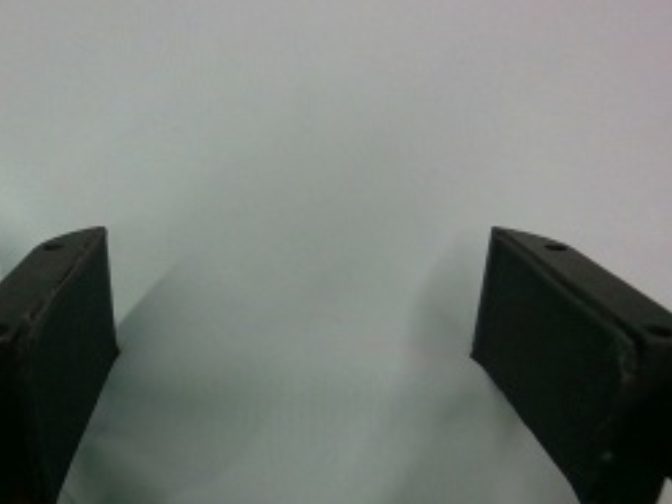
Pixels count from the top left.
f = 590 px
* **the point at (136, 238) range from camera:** 0.11 m
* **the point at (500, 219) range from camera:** 0.12 m
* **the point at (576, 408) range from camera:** 0.08 m
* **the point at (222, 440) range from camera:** 0.10 m
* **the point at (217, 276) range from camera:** 0.11 m
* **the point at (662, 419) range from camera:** 0.07 m
